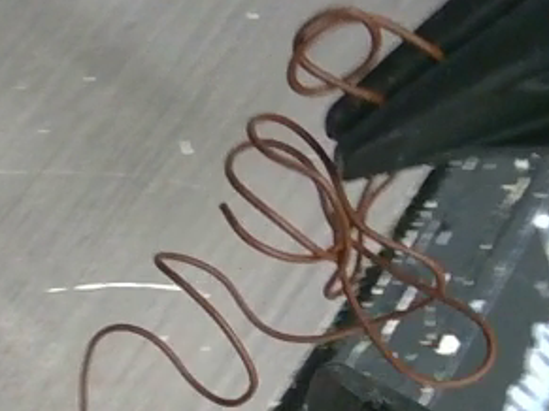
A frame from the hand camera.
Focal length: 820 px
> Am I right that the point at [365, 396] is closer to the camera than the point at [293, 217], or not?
Yes.
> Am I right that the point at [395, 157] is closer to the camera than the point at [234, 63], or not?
Yes.
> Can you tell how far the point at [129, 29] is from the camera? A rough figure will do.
39 cm.
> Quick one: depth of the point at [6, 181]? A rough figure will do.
36 cm.
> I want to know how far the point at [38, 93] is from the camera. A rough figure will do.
37 cm.
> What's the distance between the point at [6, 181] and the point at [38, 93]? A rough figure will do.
4 cm.
